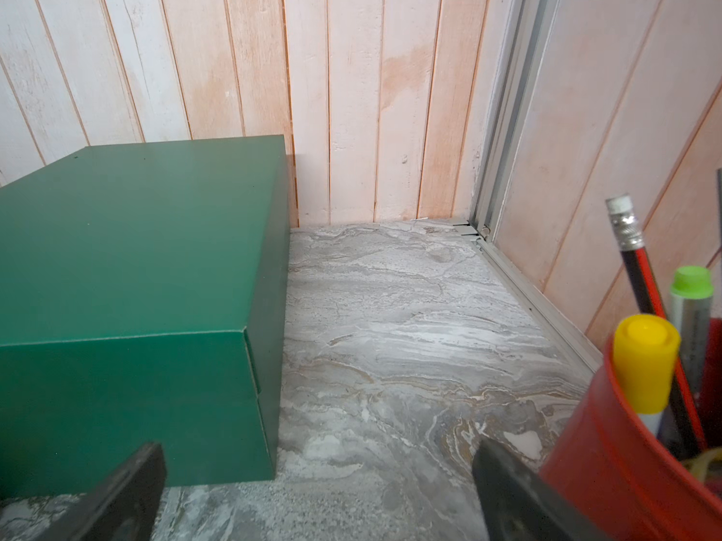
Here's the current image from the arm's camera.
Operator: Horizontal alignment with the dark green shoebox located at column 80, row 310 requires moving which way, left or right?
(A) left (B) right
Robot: A
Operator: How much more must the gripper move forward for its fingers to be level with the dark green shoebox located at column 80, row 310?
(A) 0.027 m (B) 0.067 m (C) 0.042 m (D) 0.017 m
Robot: B
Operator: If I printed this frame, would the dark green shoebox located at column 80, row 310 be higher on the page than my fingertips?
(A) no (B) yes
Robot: B
